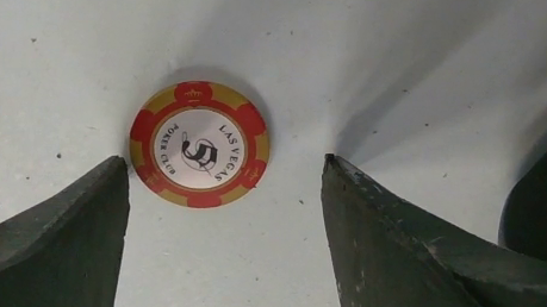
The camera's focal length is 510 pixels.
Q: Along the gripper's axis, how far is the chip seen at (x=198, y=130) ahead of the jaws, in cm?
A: 0.6 centimetres
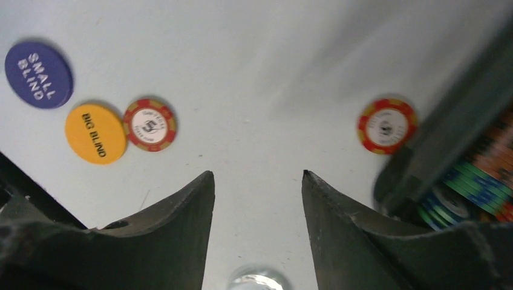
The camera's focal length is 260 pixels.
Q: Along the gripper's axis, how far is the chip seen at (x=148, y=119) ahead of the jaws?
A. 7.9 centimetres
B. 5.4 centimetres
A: B
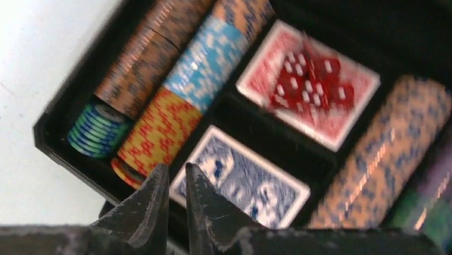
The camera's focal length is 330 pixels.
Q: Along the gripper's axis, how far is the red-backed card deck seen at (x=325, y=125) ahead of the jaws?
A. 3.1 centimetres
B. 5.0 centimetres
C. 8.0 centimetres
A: C
